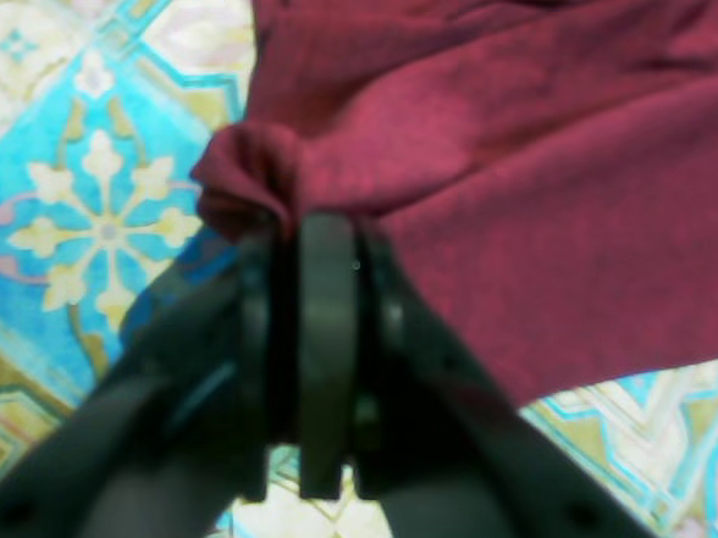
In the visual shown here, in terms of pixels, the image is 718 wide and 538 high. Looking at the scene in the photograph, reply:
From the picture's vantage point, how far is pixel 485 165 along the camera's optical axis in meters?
0.236

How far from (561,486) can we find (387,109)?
19.1 centimetres

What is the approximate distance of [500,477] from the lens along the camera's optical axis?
0.220 ft

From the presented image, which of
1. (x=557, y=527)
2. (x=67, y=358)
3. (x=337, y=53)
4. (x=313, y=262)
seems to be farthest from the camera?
(x=337, y=53)

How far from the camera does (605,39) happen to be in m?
0.269

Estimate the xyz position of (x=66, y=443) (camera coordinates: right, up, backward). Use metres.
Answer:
(-0.031, -0.019, -0.068)

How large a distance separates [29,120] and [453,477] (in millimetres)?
195

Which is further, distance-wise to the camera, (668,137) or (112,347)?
(668,137)

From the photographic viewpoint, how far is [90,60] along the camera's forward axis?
0.221 metres

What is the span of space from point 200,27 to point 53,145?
66 millimetres

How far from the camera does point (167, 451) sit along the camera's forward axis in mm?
76

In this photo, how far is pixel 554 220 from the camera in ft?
0.799

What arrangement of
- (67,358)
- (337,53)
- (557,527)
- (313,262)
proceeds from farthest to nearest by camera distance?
(337,53)
(67,358)
(313,262)
(557,527)

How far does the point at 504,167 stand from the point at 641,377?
97mm

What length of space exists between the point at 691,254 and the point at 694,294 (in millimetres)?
15

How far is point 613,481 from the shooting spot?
0.826 ft

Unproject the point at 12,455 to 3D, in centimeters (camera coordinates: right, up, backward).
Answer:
(-10.6, -5.7, -19.3)

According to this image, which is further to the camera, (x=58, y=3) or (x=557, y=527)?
(x=58, y=3)

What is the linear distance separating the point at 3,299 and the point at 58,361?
0.026 meters

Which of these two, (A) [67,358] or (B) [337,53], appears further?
(B) [337,53]

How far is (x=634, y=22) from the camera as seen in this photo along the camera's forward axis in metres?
0.272

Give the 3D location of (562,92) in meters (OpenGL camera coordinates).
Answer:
(0.077, 0.067, -0.262)

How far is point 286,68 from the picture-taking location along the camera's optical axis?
23.7 centimetres
